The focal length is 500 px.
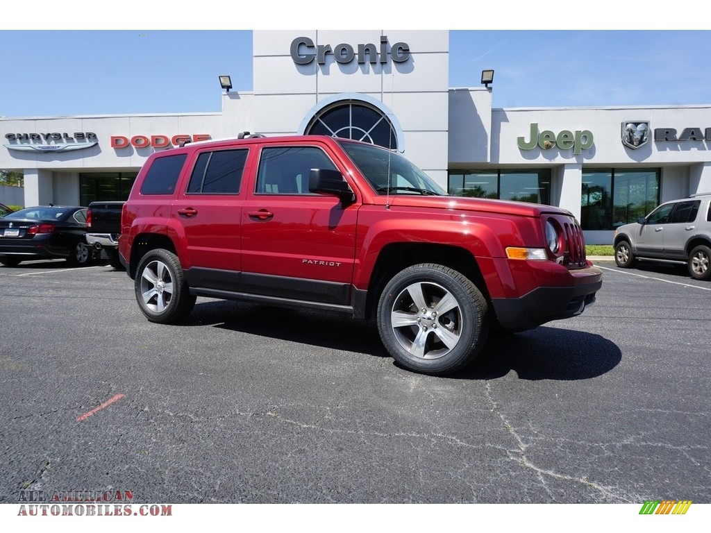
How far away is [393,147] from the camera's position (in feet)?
57.9

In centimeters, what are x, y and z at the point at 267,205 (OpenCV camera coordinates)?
(-84, -59, 474)

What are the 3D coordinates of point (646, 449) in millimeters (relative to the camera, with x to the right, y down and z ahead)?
(1624, 1020, 2762)

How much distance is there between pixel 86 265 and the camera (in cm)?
1274

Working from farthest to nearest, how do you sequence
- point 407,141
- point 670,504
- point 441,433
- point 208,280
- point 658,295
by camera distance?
point 407,141, point 658,295, point 208,280, point 441,433, point 670,504

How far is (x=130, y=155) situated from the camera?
71.2ft

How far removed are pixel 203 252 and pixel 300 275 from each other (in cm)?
132

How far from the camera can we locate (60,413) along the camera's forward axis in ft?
10.4

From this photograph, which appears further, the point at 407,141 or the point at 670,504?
the point at 407,141

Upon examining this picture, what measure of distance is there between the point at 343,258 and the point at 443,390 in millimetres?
1387

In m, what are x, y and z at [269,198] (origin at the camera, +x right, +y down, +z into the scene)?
(-0.82, -0.66, 4.77)

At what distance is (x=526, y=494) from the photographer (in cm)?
230

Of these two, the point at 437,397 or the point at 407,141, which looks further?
the point at 407,141

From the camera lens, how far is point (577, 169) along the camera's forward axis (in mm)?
19750

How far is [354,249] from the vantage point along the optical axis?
13.9ft

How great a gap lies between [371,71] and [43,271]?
1239 cm

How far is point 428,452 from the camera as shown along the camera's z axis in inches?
106

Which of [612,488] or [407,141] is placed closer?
[612,488]

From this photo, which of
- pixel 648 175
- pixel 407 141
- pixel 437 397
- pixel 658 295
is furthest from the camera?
pixel 648 175

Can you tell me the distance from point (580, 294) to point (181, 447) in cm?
298

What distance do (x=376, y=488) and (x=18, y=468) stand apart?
70.6 inches

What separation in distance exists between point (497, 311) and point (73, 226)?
1172 cm

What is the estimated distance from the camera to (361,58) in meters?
17.9
